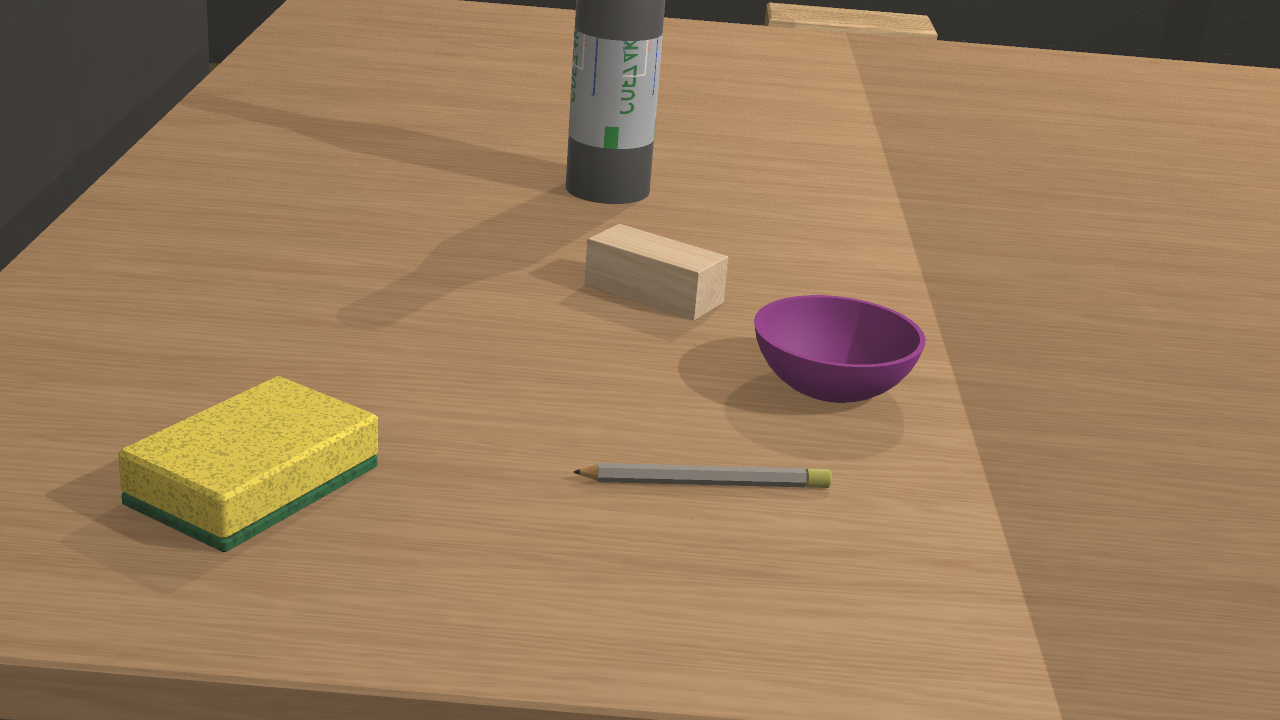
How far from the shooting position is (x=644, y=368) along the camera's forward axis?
88.3cm

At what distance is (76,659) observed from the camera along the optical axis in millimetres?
615

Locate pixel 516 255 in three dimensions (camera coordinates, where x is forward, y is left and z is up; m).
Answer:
(1.018, 0.078, 0.066)

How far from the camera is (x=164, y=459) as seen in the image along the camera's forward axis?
0.700 meters

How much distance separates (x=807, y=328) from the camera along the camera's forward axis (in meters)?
0.904

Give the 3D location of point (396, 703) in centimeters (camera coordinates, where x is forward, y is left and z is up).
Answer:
(61.3, 9.3, -13.1)

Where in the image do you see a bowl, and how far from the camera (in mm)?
(837,342), 905 mm

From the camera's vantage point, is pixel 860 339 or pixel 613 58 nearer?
pixel 860 339

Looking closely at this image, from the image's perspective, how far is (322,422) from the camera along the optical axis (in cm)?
74.1

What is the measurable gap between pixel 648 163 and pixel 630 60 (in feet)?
0.262

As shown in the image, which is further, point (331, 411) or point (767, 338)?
point (767, 338)

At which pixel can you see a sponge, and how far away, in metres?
(248,462), 0.703 metres

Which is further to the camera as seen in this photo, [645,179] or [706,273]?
[645,179]

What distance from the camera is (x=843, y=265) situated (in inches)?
41.10

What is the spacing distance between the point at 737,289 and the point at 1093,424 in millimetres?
239

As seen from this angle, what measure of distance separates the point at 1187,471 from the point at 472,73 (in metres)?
0.768

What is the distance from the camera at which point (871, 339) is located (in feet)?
2.952

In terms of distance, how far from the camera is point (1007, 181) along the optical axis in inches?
48.29

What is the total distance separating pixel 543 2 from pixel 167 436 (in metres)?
3.293
